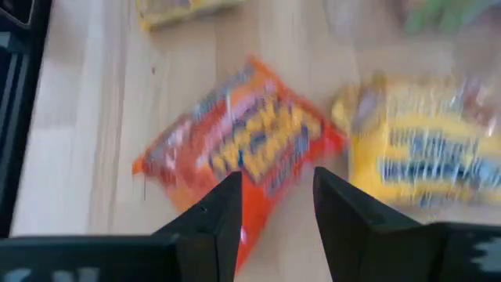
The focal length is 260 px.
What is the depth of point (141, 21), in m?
0.253
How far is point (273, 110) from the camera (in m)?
0.188
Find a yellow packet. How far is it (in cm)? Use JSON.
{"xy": [418, 121], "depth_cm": 17.9}
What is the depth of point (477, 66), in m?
0.241
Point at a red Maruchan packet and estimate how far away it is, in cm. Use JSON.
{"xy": [254, 131], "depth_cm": 18.1}
